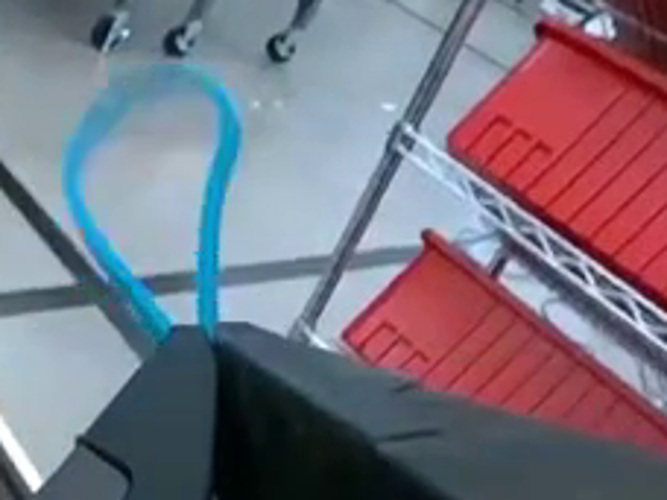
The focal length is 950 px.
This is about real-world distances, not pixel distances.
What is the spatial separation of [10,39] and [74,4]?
1.724ft

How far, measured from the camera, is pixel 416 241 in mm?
2738

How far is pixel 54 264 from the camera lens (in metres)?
1.986

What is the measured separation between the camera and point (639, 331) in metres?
1.108

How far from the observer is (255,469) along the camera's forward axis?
0.085m

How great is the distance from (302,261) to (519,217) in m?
1.296

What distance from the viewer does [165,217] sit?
2.273 meters

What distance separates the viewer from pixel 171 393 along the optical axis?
8.3 centimetres

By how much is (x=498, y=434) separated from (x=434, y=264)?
1340 millimetres

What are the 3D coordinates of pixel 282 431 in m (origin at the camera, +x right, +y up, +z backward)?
(-0.005, -0.015, -0.081)

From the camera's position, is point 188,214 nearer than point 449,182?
No

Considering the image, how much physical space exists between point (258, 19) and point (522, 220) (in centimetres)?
297.2

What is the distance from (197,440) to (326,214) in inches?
105.32

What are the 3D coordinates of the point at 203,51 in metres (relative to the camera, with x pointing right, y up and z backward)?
(-0.488, 0.741, -3.502)

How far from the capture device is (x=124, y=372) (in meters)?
1.787

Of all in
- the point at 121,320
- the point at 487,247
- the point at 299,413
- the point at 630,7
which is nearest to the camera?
the point at 299,413

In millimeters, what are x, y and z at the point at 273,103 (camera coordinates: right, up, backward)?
(-219, 512, -3346)

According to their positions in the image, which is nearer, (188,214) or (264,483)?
(264,483)

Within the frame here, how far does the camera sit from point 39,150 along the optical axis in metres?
2.394

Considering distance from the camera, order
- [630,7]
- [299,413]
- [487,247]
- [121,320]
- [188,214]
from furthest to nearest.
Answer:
[188,214]
[121,320]
[487,247]
[630,7]
[299,413]

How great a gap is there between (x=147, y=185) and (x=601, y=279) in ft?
4.817

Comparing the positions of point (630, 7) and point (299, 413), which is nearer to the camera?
point (299, 413)

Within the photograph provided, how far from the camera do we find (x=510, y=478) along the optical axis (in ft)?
0.202
